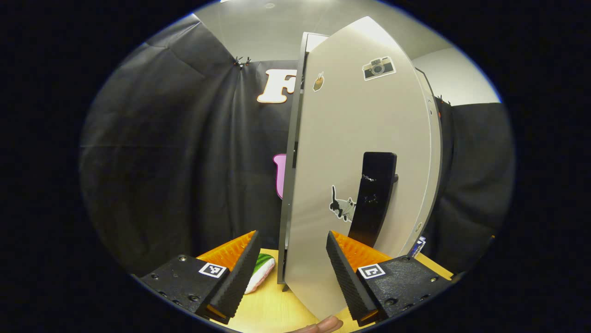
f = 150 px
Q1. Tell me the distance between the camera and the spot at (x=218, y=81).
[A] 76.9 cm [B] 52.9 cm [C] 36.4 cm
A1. [B]

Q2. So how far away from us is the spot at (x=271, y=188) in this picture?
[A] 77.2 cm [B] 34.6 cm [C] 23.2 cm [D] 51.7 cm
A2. [A]

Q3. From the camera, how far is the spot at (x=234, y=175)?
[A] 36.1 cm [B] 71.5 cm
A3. [B]

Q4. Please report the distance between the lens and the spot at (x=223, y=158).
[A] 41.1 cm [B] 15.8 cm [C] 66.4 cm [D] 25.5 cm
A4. [C]

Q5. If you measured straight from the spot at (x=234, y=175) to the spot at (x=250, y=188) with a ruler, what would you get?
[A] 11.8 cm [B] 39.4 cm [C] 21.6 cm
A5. [A]

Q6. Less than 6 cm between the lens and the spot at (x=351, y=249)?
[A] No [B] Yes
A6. [A]

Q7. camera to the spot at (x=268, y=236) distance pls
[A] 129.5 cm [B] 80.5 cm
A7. [B]

